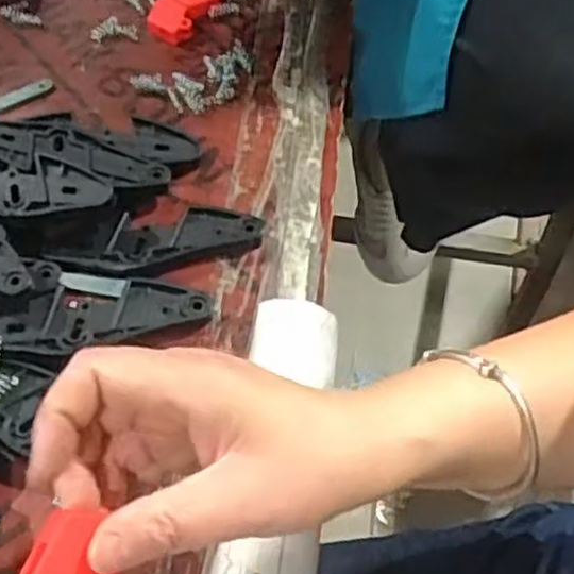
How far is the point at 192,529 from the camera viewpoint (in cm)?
27.1

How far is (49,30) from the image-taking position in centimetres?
58.0

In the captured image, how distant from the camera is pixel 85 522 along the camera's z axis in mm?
274

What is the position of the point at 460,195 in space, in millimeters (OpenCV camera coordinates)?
(111, -59, 520)

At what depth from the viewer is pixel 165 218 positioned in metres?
0.481

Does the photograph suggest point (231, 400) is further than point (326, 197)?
No

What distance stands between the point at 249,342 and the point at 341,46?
254 millimetres

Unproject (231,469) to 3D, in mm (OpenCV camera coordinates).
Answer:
(-19, 62, 278)

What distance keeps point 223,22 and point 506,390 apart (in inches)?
14.39

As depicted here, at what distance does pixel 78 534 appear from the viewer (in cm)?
27.3

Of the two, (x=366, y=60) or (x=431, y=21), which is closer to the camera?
(x=431, y=21)

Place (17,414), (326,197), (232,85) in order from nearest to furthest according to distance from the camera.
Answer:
(17,414) < (326,197) < (232,85)

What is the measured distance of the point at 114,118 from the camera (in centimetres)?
52.0

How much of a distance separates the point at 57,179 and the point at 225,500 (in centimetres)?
24.8

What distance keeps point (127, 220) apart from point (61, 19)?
21.4cm

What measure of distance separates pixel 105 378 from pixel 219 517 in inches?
2.40

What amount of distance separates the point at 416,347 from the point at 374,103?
0.689 m

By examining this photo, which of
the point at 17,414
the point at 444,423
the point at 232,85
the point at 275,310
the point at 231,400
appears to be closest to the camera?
the point at 231,400

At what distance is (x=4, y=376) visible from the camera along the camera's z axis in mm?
397

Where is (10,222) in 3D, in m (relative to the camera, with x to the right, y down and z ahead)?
(-0.156, -0.036, 0.441)

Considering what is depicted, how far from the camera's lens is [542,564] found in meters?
0.483

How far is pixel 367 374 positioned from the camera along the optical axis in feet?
3.921
